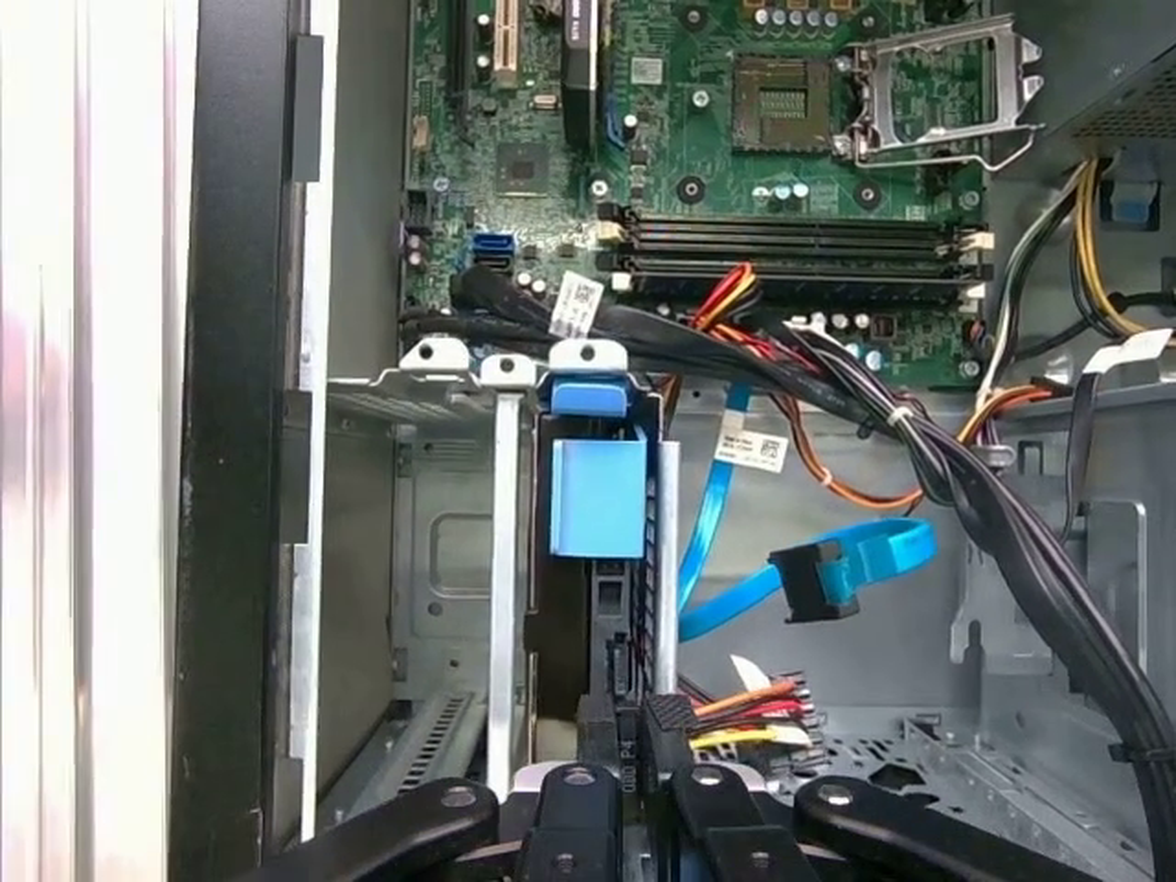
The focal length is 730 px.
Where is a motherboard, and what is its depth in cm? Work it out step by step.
Location: (634, 146)
Edges: (407, 193), (982, 193)
Apparent span = 982 - 407 = 575 px
Real span ≈ 24.1 cm
Depth = focal length · real span / apparent span = 730 · 24.1 / 575 = 30.6 cm
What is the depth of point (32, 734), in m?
0.317
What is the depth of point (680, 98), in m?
0.308
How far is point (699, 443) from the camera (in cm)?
31.7
